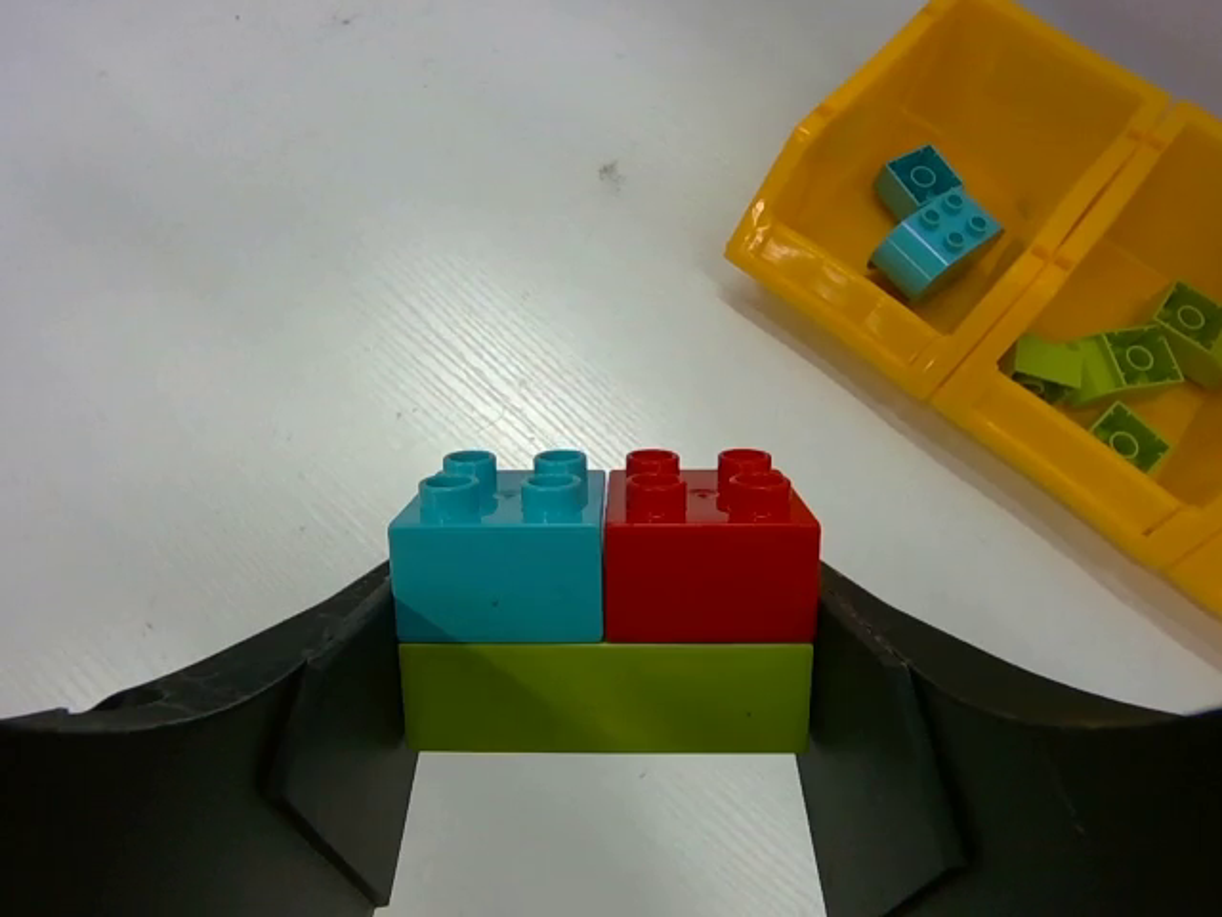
Whats the length of the long lime green brick @ x=472, y=696
a. 6.3cm b. 1.3cm c. 2.9cm
a

Estimate the distance from the camera to the long lime green brick @ x=472, y=696.
a. 5.3cm b. 11.6cm
b

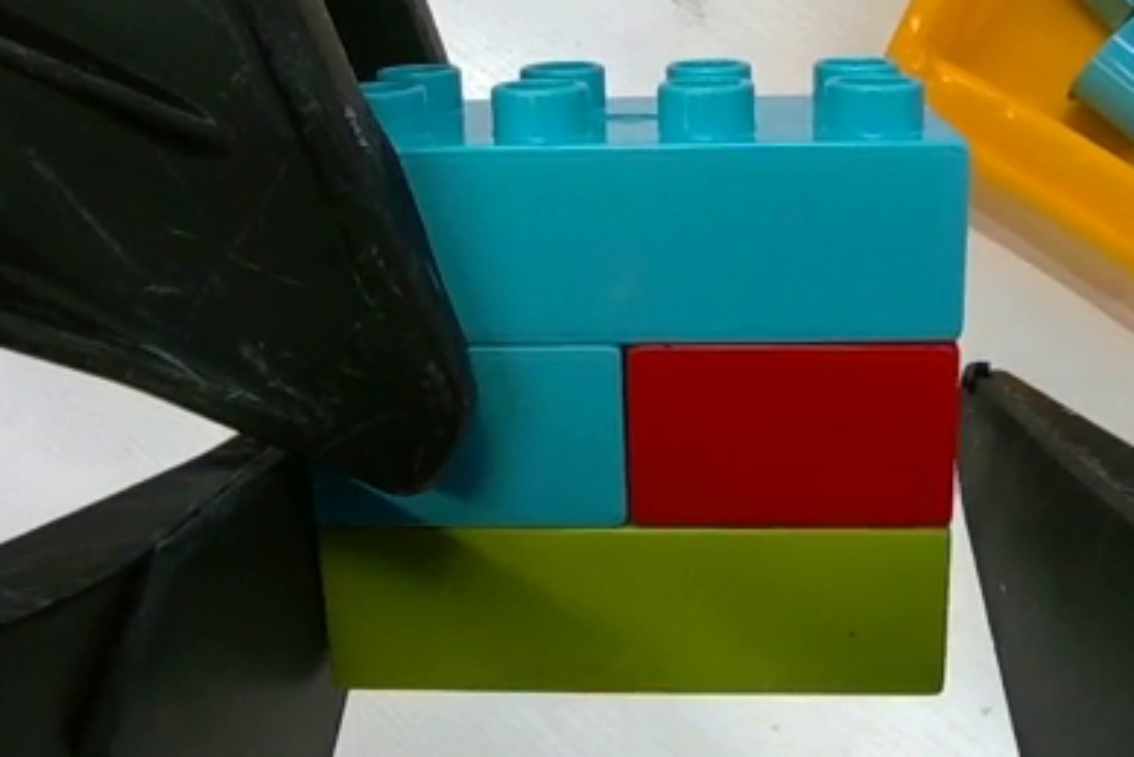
Whats the length of the lime green lego @ x=436, y=609
a. 6.5cm b. 1.4cm c. 3.0cm
a

Estimate the distance from the camera to the lime green lego @ x=436, y=609.
a. 5.7cm b. 11.9cm c. 51.5cm d. 24.8cm
b

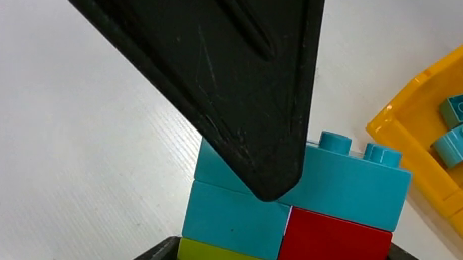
Whats the length of the teal lego @ x=225, y=219
a. 3.1cm b. 5.8cm
a

Estimate the distance from the camera to the teal lego @ x=225, y=219.
a. 12.6cm b. 5.9cm c. 26.9cm
a

